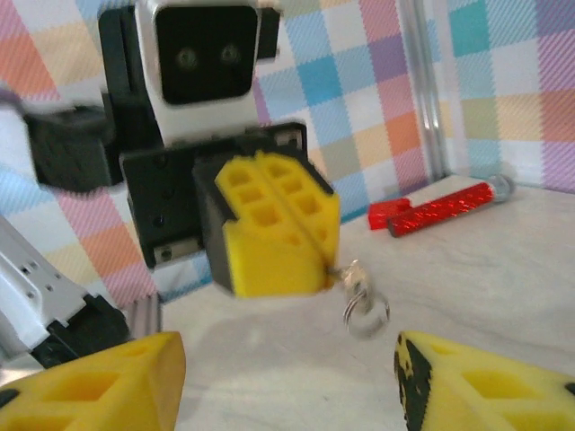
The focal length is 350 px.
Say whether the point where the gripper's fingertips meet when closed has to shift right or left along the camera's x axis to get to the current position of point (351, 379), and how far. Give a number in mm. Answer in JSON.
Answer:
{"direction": "right", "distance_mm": 72}

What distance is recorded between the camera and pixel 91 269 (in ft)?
2.26

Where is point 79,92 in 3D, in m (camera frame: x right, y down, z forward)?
(-0.358, -0.219, 0.614)

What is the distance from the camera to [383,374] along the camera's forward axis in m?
0.37

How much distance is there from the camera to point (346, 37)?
29.45 inches

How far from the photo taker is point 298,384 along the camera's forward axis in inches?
15.54

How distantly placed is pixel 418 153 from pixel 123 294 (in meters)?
0.75

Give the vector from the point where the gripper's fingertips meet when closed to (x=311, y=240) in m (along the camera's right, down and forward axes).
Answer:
(0.009, -0.027, 0.034)

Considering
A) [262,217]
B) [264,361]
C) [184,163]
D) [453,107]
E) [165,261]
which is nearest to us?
[262,217]

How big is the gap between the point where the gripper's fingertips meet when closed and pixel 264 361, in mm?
383

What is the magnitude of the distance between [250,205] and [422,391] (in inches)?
3.34

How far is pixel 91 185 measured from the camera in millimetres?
246

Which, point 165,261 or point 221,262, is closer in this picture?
point 221,262

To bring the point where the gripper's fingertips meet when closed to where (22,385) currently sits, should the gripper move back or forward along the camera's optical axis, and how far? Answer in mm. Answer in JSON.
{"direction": "back", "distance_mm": 27}

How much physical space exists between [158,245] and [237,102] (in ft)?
0.27

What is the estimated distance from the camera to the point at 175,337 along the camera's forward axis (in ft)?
0.29

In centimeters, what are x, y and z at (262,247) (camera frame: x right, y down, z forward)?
(-0.7, 1.1, 12.4)

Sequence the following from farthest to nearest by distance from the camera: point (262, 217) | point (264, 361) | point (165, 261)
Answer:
point (264, 361)
point (165, 261)
point (262, 217)

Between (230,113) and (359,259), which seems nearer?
(230,113)

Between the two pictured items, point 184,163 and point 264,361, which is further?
point 264,361

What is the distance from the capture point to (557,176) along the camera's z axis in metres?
0.62

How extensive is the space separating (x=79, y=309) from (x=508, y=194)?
67.4cm

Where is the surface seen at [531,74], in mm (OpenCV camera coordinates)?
(429, -245, 604)

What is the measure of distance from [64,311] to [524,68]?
78.4 centimetres

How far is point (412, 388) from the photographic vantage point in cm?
8.2

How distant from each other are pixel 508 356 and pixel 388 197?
0.56 metres

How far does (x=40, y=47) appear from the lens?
22.94 inches
